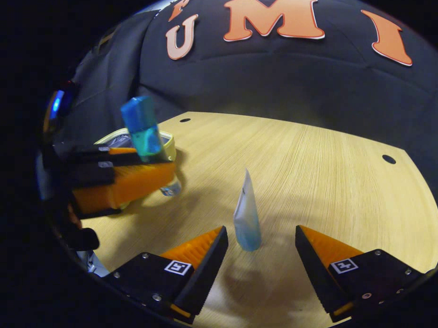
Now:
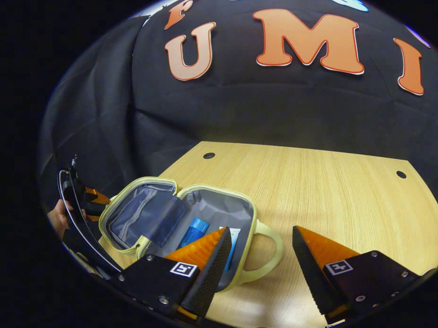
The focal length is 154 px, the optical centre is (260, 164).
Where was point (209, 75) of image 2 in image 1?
[191, 53]
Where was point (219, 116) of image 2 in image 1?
[199, 87]
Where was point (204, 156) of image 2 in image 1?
[181, 121]
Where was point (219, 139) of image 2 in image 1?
[202, 109]
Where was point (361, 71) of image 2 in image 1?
[321, 35]
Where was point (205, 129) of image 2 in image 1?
[192, 101]
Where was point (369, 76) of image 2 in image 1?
[333, 41]
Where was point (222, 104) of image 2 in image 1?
[200, 76]
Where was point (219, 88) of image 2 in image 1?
[199, 63]
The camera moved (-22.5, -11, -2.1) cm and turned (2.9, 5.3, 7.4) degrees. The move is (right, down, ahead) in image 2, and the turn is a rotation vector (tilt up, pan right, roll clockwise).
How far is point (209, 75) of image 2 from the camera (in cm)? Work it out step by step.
Same point in image 1: (191, 53)
Lens distortion: too large to triangulate
Depth: about 47.8 cm
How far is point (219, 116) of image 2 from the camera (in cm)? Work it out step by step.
Same point in image 1: (199, 87)
Lens distortion: too large to triangulate
Depth: about 61.1 cm
